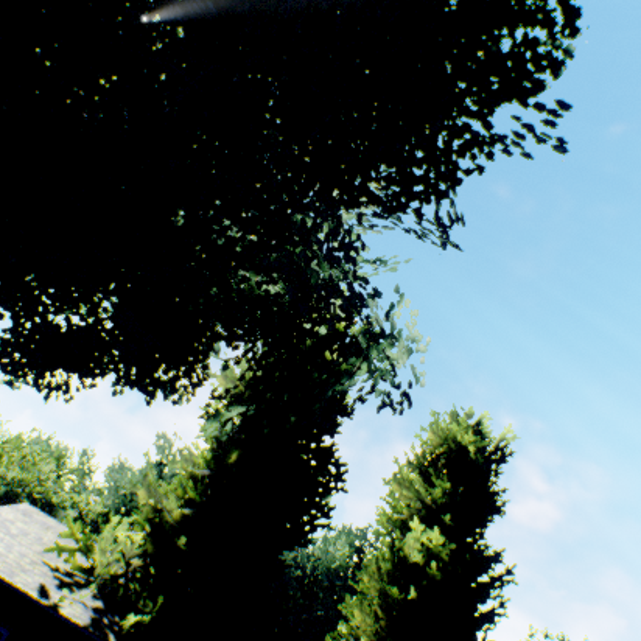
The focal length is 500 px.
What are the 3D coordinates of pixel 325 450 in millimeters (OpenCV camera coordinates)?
(223, 5067, 19834)

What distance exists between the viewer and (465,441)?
104 feet

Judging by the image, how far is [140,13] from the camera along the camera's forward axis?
1878cm

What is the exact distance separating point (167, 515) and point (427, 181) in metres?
14.0

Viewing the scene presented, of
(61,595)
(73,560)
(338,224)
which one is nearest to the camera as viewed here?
(338,224)

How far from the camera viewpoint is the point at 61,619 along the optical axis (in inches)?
547

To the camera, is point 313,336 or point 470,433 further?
point 470,433

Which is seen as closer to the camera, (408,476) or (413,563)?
(413,563)

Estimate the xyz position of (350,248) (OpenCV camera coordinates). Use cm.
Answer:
(75, -178, 1210)

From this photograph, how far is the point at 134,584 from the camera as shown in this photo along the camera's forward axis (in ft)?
48.1

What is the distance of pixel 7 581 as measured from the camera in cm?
1335

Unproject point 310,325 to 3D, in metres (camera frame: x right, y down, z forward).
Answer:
(-0.41, 0.20, 20.71)

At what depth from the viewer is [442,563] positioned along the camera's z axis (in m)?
27.1

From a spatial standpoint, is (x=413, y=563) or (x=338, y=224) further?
(x=413, y=563)

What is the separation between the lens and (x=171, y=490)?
19597 mm

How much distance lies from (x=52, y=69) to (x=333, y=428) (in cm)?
1616

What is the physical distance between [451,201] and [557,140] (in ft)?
9.38

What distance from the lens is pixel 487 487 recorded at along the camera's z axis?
31.2 meters

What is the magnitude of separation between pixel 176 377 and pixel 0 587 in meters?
7.47

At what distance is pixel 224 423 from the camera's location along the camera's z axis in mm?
20592

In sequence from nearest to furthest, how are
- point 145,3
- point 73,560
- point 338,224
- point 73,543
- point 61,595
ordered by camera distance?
point 338,224
point 61,595
point 73,560
point 73,543
point 145,3

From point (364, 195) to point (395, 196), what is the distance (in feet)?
4.25

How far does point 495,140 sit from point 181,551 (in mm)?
15212
